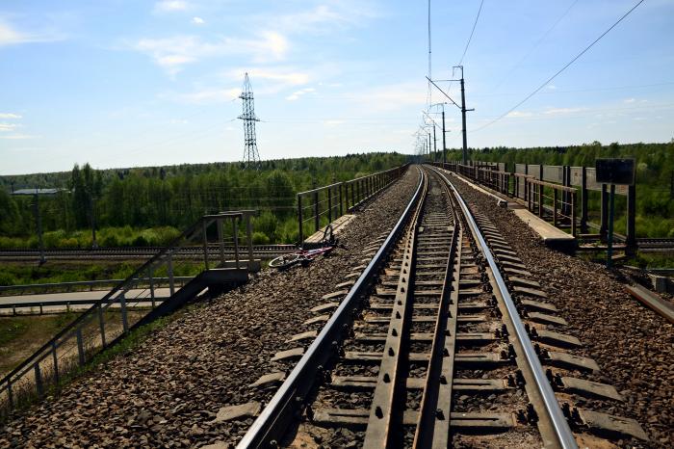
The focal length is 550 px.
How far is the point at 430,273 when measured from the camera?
7.93 metres

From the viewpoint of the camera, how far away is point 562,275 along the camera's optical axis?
314 inches

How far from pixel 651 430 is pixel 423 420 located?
1.43 m

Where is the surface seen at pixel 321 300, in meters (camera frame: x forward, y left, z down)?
(6.95, 0.20, 0.95)

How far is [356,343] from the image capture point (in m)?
5.14

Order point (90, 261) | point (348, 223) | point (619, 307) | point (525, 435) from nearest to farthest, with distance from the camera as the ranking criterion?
point (525, 435) → point (619, 307) → point (348, 223) → point (90, 261)

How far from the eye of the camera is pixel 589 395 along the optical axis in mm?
3875

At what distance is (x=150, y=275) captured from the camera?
10.0 meters

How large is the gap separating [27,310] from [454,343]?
89.1 ft

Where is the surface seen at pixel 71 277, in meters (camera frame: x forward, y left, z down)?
(33.72, 16.16, 3.20)

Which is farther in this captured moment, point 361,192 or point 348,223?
point 361,192

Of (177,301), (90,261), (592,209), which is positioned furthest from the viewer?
(592,209)

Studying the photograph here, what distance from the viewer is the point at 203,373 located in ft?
16.0

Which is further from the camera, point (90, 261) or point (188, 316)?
point (90, 261)

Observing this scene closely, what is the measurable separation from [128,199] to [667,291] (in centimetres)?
7345

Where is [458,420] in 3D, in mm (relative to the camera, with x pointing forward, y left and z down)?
(3559, -783, 1260)

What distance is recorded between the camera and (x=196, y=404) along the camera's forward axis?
165 inches

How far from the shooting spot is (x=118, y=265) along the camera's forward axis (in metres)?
33.9

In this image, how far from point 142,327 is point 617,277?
25.2 feet

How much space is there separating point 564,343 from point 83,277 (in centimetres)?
3344

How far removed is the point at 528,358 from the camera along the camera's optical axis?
428cm

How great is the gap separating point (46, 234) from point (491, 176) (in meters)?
47.5

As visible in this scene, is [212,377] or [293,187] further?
[293,187]
